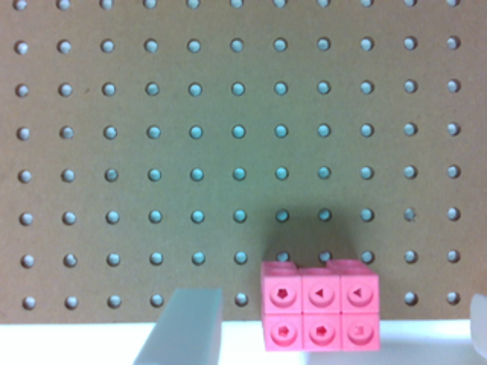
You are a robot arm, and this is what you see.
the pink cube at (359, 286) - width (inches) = 0.7
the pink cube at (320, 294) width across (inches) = 0.7
